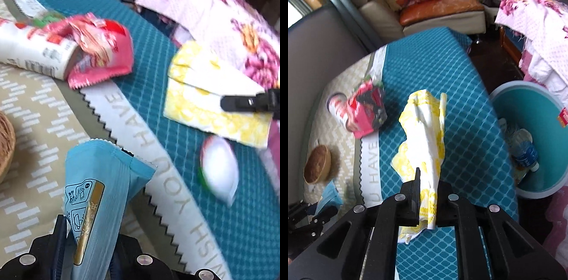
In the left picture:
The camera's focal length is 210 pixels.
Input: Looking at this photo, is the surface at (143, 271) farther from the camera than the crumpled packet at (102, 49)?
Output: No.
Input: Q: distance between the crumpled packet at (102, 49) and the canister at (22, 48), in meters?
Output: 0.076 meters or so.
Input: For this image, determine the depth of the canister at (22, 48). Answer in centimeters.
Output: Close to 16.0 centimeters.
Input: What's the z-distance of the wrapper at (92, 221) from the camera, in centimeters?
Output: About 8.7 centimeters.
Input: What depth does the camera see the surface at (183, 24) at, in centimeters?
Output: About 64.3 centimeters.
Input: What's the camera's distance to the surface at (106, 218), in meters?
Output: Roughly 0.091 meters.
